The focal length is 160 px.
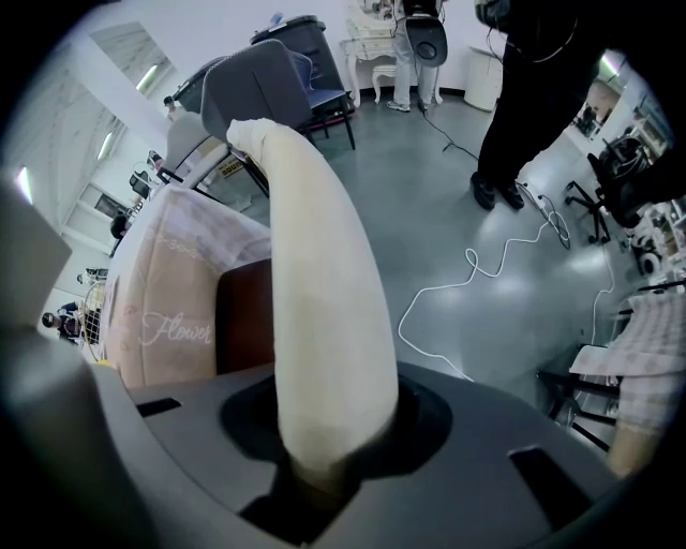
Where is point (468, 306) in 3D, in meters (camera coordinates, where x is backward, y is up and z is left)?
(-0.597, -0.125, -0.571)

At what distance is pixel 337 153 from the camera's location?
1040mm

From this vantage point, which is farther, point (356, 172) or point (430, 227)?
point (356, 172)

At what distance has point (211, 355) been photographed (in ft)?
1.023

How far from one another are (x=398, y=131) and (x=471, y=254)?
3.749 feet

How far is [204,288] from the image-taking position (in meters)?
0.321

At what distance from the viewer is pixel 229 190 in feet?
4.050

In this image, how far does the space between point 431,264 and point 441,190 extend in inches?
18.99

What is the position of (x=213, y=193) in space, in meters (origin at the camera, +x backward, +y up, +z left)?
(-1.309, 0.872, 1.297)

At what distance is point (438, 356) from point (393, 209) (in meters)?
0.742

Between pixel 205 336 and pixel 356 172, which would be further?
pixel 356 172

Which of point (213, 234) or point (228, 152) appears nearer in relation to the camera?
point (213, 234)

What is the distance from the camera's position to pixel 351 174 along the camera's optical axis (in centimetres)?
94.4

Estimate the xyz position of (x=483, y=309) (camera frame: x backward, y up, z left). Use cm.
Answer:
(-57.5, -14.1, -64.6)

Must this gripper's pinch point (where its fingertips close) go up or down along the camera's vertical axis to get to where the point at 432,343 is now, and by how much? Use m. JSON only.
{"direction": "down", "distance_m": 0.222}

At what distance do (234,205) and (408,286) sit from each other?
1.414 meters

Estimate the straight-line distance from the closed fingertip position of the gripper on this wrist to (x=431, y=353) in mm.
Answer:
669

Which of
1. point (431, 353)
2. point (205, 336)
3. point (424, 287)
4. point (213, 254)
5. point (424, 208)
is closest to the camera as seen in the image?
point (205, 336)

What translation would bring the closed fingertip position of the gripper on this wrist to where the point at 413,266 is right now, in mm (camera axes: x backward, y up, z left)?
(-596, 105, -345)

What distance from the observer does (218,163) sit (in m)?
0.677

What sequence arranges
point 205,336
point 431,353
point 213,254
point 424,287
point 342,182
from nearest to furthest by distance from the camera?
point 205,336
point 213,254
point 431,353
point 424,287
point 342,182

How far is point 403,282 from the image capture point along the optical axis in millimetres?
693

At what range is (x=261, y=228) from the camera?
455 millimetres

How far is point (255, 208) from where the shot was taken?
3.467 feet

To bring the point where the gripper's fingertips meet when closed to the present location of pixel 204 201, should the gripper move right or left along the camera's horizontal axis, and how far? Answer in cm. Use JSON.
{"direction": "left", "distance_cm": 30.4}

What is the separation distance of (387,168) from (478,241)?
2.271 ft

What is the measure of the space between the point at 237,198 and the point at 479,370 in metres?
1.920
